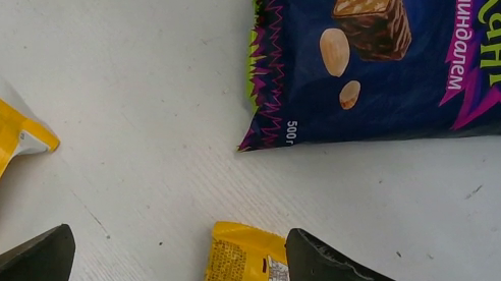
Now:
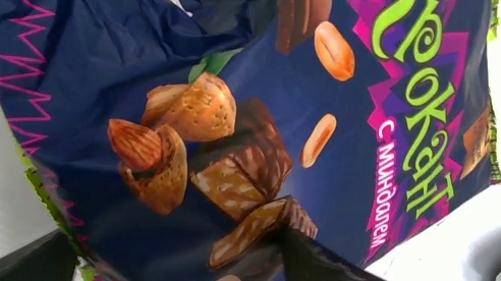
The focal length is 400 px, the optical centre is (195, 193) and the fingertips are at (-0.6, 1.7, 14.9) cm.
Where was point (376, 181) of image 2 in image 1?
[455, 14]
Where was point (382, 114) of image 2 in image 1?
out of view
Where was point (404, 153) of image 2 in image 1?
[480, 5]
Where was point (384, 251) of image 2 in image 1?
[459, 102]
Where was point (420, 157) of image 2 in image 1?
[493, 18]
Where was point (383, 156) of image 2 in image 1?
out of view
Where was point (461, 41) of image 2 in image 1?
out of view
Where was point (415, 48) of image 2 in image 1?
out of view
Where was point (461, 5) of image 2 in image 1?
out of view
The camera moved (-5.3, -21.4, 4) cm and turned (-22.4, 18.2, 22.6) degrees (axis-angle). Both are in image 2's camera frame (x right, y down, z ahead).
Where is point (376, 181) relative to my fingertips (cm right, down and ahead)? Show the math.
In image 1: (455, 14)
Lens distortion: small
Corrected for the turn = (455, 14) rotated by (22.4, -18.2, -22.6) degrees = (224, -271)
Parallax in y = -271 - 181 = -452 px
Pixels from centre = -271 - 193 = -464 px
Depth = (focal length * move down - pixels from centre * move ahead) / parallax = (400 * (-21.4) - (-464) * 4) / (-452) = (-8560 - (-1856)) / (-452) = -6704 / (-452) = 14.8 cm
Right of the camera = (x - centre x) * depth / focal length = (376 - 195) * 14.8 / 400 = 6.7 cm
Down from the camera = (y - centre y) * depth / focal length = (181 - 193) * 14.8 / 400 = -0.4 cm
Offset = (right, down, depth) - fingertips = (6.7, -0.4, 14.8) - (-0.6, 1.7, 14.9) = (7.3, -2.1, -0.1) cm
Would the fingertips close on that exact spot? no
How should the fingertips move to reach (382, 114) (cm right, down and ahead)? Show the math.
In image 1: out of view, so can't triangulate
Depth ≈ 13.2 cm
Right of the camera = (x - centre x) * depth / focal length = (382 - 195) * 13.2 / 400 = 6.2 cm
Down from the camera = (y - centre y) * depth / focal length = (114 - 193) * 13.2 / 400 = -2.6 cm
Offset = (right, down, depth) - fingertips = (6.2, -2.6, 13.2) - (-0.6, 1.7, 14.9) = (6.8, -4.3, -1.7) cm
Would the fingertips close on that exact spot? no
